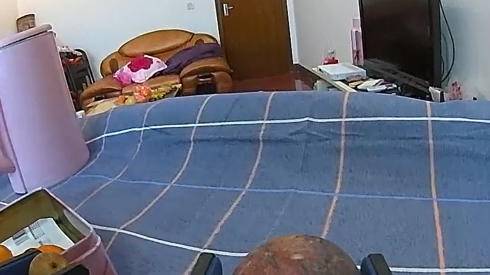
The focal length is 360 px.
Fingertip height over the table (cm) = 7.7
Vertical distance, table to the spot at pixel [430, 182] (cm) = 0.0
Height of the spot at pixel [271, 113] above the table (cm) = 4.8
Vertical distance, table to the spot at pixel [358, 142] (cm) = 2.6
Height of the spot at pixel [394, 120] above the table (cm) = 4.4
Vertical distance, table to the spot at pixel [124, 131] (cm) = 3.1
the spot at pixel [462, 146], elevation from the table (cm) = 2.8
